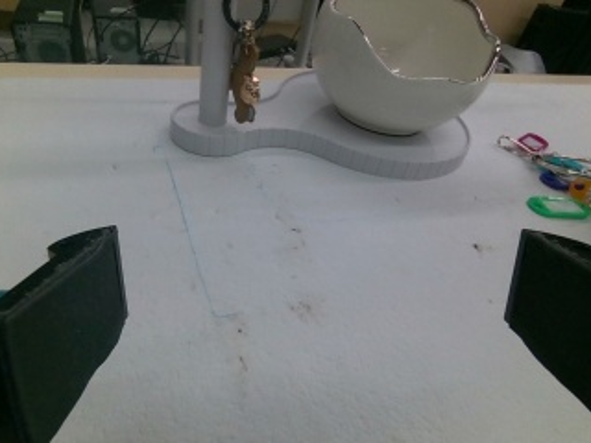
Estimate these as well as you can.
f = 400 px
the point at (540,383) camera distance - 187 mm
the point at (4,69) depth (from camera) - 355 mm
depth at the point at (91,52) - 1512 mm
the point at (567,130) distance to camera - 435 mm
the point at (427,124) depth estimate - 296 mm
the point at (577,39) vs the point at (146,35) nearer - The point at (577,39)
